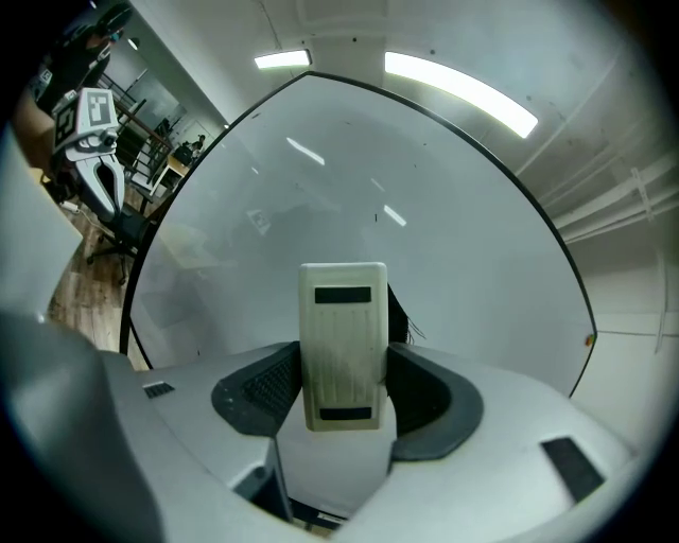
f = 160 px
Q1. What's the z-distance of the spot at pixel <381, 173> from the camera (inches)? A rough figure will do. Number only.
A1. 9

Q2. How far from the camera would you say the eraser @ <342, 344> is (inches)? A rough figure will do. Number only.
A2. 3

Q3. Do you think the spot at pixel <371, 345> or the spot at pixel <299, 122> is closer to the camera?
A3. spot at pixel <371, 345>

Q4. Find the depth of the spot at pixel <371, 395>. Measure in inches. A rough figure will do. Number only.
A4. 3

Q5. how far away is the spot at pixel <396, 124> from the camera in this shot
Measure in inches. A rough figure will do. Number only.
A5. 9

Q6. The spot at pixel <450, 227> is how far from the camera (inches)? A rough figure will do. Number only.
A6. 8

